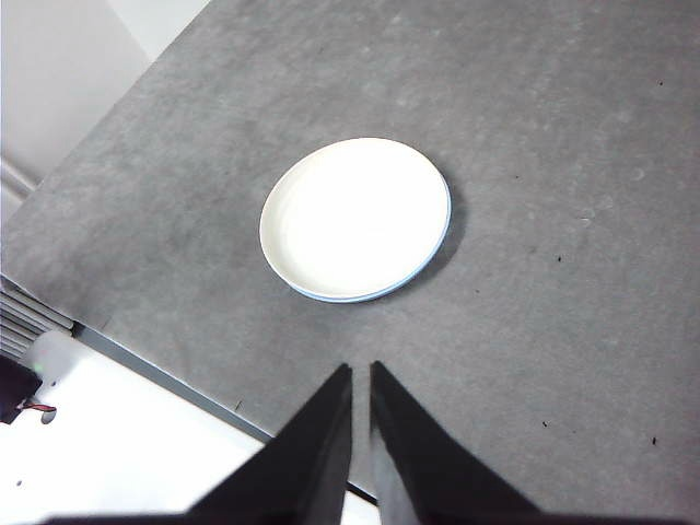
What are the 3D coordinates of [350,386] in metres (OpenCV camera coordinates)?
(-0.002, 0.030, 0.116)

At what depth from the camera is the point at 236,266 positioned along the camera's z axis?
564 millimetres

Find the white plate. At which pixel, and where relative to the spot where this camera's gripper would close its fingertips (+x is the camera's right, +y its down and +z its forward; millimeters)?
[352,217], offset (-8, -77, 413)

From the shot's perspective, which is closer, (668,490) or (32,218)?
(668,490)

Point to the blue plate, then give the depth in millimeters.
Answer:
(443, 224), 484 millimeters

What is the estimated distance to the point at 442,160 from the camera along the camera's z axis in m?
0.554

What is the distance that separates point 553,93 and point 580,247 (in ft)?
0.675

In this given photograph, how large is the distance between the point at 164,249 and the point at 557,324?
45.6 centimetres

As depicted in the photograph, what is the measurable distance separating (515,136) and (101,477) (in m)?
0.542

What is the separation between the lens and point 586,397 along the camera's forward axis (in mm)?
383

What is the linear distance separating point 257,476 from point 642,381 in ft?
1.264

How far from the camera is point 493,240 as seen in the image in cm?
47.8

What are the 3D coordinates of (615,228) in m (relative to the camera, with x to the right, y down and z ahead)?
(0.232, -0.030, 0.448)

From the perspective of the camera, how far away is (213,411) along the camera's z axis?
477mm

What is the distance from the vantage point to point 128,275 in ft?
1.988

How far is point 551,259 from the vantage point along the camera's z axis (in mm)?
449

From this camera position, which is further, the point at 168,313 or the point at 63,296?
the point at 63,296

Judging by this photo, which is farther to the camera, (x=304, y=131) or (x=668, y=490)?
(x=304, y=131)

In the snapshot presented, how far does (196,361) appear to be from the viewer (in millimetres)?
510
